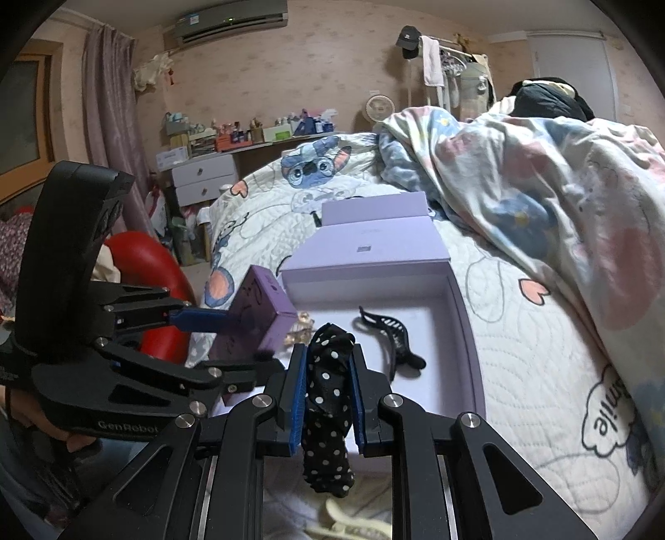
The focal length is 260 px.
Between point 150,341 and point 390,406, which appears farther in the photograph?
point 150,341

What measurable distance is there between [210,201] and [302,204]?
106.4cm

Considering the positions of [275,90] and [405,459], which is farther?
[275,90]

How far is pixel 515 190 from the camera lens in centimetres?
34.7

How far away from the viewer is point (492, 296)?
28.8 cm

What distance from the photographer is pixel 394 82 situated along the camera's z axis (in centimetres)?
154.7

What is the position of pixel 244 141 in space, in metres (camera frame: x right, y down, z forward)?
(-0.587, -1.007, 1.541)

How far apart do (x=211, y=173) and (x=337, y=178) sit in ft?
3.129

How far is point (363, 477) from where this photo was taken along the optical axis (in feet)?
0.536

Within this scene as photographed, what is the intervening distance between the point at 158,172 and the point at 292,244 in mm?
1638

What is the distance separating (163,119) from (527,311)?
212.5 centimetres

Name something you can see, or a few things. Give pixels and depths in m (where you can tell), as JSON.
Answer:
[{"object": "cluttered desk", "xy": [258, 137], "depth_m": 1.520}, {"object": "wood-framed window", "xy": [25, 111]}]

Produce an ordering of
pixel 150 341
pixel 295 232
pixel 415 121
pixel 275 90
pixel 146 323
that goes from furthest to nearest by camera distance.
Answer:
1. pixel 275 90
2. pixel 415 121
3. pixel 150 341
4. pixel 295 232
5. pixel 146 323

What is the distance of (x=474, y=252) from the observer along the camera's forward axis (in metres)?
0.379

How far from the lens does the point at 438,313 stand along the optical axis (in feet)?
0.946

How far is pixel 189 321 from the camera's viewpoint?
0.161m

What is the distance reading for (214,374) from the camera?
0.357 feet

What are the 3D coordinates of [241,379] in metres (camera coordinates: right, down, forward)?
(-0.045, 0.050, 0.122)
